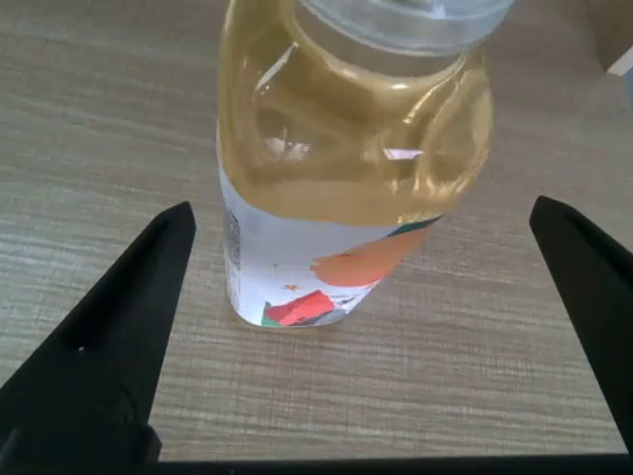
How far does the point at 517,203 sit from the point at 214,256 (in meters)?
0.182

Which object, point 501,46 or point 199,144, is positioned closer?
point 199,144

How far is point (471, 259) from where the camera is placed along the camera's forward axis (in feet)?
0.778

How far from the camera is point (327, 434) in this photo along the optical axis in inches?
7.46

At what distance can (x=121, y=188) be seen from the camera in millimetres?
213

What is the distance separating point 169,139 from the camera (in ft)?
0.749

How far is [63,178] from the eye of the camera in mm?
209

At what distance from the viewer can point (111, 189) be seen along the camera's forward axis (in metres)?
0.212

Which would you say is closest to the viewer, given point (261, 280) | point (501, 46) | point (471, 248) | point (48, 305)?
point (261, 280)

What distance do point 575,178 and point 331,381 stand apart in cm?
20.9

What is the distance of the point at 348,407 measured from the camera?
196mm

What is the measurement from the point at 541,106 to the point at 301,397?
9.99 inches

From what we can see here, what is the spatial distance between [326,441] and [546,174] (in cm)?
21.2

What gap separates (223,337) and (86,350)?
0.126m

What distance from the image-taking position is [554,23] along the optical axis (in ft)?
1.098

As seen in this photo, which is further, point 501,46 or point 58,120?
point 501,46

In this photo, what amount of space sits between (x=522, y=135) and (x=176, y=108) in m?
0.219

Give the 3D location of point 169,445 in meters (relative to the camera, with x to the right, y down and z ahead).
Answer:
(-0.060, 0.085, 0.176)

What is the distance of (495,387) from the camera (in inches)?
8.36

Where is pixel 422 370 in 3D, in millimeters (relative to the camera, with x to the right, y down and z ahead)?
(52, 65, 209)

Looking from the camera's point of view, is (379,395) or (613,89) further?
(613,89)

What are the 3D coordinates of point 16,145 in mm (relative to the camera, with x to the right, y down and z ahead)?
(-147, -45, 211)

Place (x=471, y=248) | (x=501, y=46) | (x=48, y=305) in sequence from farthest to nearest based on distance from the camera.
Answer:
(x=501, y=46)
(x=471, y=248)
(x=48, y=305)
